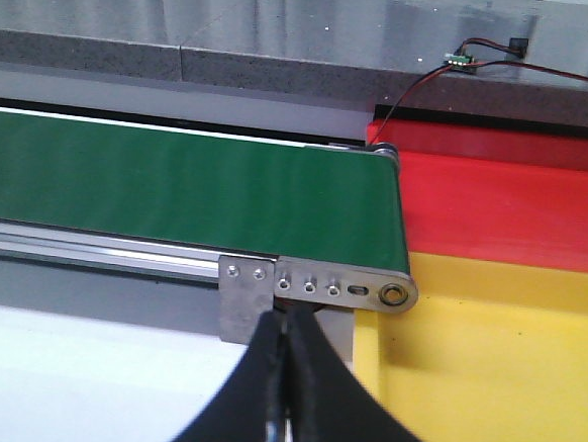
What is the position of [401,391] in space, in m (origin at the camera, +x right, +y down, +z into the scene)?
(0.063, 0.100, 0.298)

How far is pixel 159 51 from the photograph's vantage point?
0.54 metres

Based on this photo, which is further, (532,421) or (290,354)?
(532,421)

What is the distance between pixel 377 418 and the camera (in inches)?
2.84

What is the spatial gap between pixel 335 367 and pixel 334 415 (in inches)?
0.56

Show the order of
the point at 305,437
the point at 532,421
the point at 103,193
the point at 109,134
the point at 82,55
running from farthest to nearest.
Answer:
the point at 82,55
the point at 109,134
the point at 103,193
the point at 532,421
the point at 305,437

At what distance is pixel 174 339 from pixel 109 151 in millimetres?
158

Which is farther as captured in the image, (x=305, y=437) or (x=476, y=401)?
(x=476, y=401)

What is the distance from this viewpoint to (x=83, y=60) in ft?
1.83

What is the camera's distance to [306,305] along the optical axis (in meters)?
0.31

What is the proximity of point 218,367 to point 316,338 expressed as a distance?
0.739 feet

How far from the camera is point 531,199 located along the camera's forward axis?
1.643 feet

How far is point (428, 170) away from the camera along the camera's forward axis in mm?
539

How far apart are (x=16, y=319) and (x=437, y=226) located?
0.34 metres

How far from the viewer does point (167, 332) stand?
0.33 m

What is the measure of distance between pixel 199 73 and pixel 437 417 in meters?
0.42

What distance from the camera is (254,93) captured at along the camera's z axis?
0.57 meters

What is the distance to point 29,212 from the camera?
0.999 ft

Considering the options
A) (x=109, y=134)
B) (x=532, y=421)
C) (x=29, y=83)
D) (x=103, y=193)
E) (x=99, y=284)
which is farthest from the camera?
(x=29, y=83)

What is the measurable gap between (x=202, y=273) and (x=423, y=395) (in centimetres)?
14.9

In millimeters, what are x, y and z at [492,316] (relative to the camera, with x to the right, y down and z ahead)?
(139, 67, 357)

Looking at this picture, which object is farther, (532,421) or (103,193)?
(103,193)

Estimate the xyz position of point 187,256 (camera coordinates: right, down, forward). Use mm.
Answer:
(-63, 21, 292)
